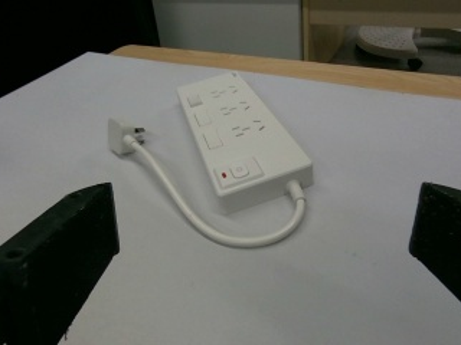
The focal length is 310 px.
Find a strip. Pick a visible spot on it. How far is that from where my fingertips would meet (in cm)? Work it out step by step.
Where the fingertips would meet: at (259, 190), depth ≈ 11.2 cm
Strip: at (239, 141), depth ≈ 30.1 cm
Forward = object depth - fingertip depth = 30.1 - 11.2 = 18.9 cm
Right of the fingertips ≈ -0.4 cm
Down from the fingertips ≈ -3.6 cm
Total distance = sqrt(forward^2 + right^2 + down^2) = sqrt(18.9^2 + (-0.4)^2 + (-3.6)^2) = 19.2 cm
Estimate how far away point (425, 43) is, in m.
1.791
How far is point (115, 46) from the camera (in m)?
1.402
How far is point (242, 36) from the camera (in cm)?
162.7
